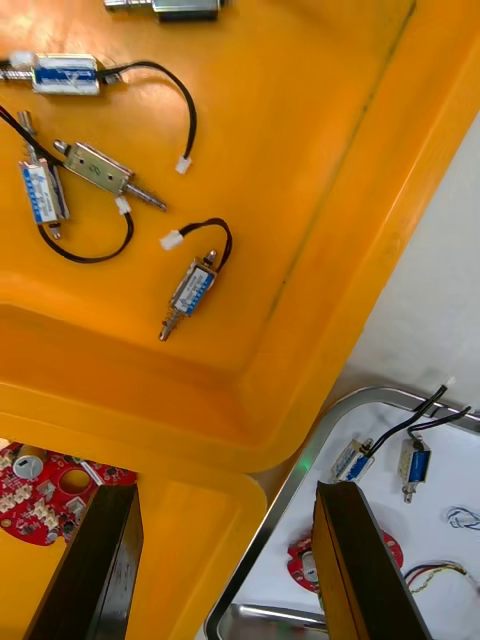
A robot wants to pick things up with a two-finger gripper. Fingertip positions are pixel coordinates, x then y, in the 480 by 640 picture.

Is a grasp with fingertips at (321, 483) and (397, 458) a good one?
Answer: No

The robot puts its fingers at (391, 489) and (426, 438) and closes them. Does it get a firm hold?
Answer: No

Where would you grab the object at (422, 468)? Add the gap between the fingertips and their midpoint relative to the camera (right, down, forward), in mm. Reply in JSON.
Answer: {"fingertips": [[385, 468], [430, 467]], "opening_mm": 37, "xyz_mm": [134, 120, 296]}

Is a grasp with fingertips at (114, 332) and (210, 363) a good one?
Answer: No

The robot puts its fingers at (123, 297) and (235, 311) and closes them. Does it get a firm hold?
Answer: Yes

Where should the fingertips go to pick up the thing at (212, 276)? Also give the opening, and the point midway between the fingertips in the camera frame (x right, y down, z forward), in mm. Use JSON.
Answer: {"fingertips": [[145, 284], [223, 311]], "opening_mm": 48, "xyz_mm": [-26, -7, 230]}

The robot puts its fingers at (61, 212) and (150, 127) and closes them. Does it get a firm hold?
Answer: No

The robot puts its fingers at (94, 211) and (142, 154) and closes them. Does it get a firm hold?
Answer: Yes

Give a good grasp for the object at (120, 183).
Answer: [[91, 207], [148, 156]]

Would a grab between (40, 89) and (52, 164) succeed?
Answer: No

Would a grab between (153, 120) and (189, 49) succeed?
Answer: Yes

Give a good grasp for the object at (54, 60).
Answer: [[84, 122], [133, 37]]

